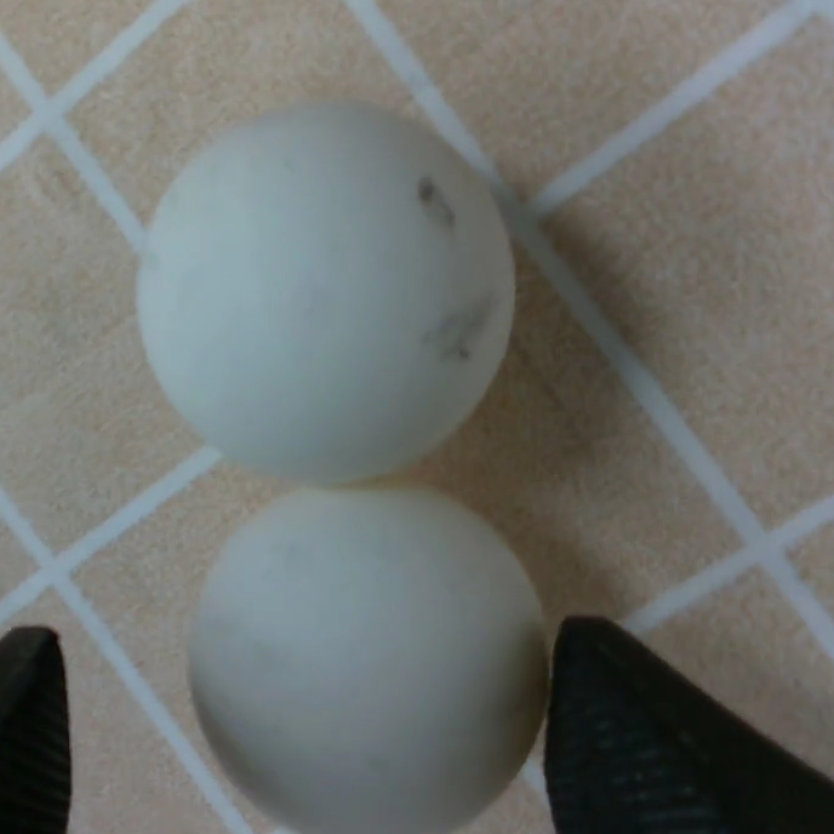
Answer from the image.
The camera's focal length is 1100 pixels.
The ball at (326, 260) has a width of 1.4 inches.
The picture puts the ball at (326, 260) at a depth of 3.7 inches.
